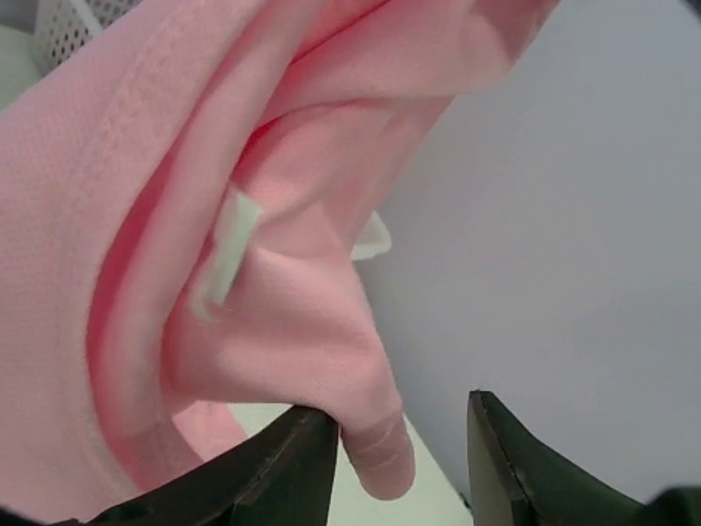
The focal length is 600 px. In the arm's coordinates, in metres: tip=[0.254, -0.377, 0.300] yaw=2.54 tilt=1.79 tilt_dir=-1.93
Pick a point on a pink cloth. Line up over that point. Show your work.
Pink cloth: pixel (102, 331)
Going straight down, the gripper lands at: (400, 400)
Gap right in the image ≈ -0.063 m
Gap up in the image ≈ -0.013 m, after correcting for the viewing angle (in raw pixels, the point is above the landing spot)
Image right, in the arm's axes = (cos(yaw), sin(yaw)) = (cos(2.54), sin(2.54)) = (-0.824, 0.566)
Image up, in the arm's axes = (-sin(yaw), cos(yaw)) = (-0.566, -0.824)
Move = gap right × image right + gap up × image up = -0.063 × (-0.824, 0.566) + (-0.013) × (-0.566, -0.824) = (0.059, -0.025) m
Goal = tip + move = (0.254, -0.377) + (0.059, -0.025) = (0.313, -0.402) m
Distance to move = √(0.059² + (-0.025)²) = 0.064 m
Already lined up (within 0.02 m)? 0.064 ≥ 0.02, so no
